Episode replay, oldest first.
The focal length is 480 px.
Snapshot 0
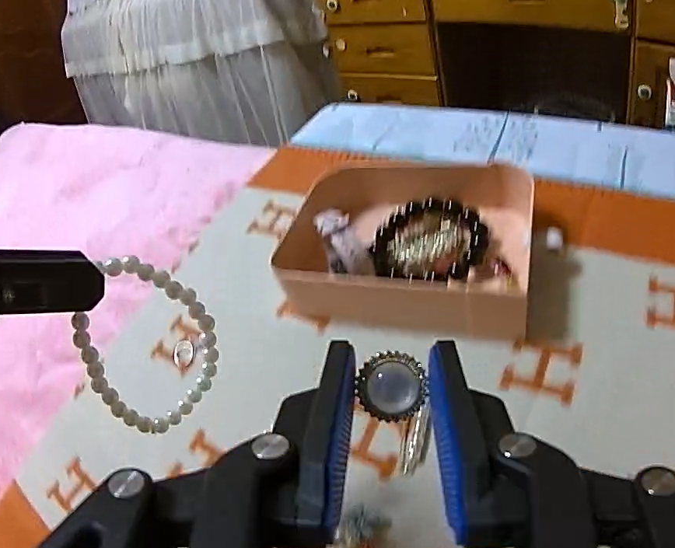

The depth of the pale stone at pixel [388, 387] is 5 in.
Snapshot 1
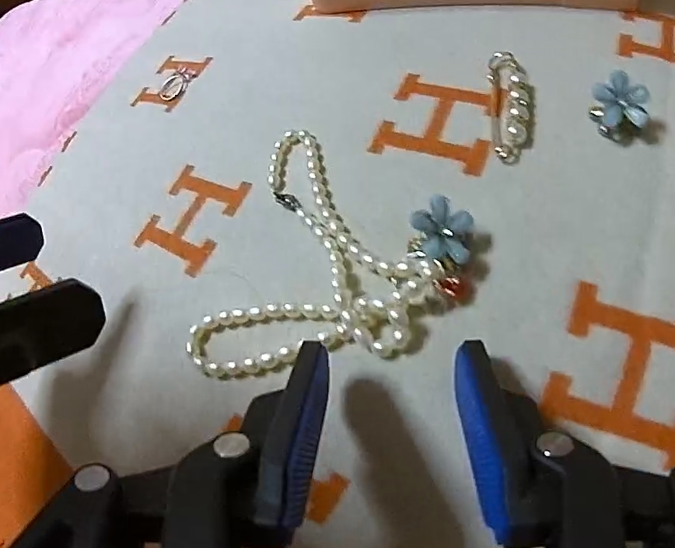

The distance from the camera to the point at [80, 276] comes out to 8 in.
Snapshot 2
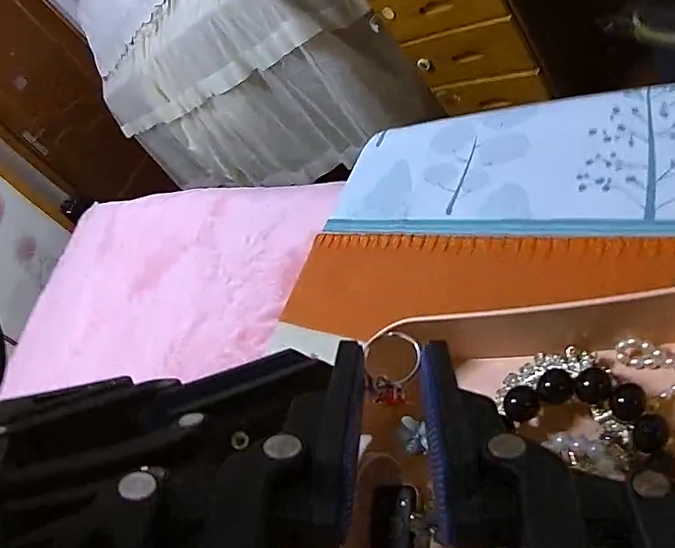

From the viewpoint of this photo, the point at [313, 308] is 13 in away.
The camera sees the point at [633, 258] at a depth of 8 in.
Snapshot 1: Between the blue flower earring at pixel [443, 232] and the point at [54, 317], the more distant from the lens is the blue flower earring at pixel [443, 232].
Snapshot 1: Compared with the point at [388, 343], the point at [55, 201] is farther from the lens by 4 in.
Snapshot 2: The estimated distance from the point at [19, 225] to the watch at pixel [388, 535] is 103 in.
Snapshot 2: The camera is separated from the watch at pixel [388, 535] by 7 in.
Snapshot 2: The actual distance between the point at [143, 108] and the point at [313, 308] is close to 73 in.
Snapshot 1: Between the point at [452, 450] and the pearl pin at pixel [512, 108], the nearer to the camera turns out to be the point at [452, 450].
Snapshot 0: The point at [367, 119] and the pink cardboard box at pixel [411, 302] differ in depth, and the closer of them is the pink cardboard box at pixel [411, 302].
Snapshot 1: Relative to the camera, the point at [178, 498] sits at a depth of 3 in.
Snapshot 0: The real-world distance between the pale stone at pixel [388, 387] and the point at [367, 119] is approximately 18 in.
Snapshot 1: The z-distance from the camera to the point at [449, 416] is 5 in.
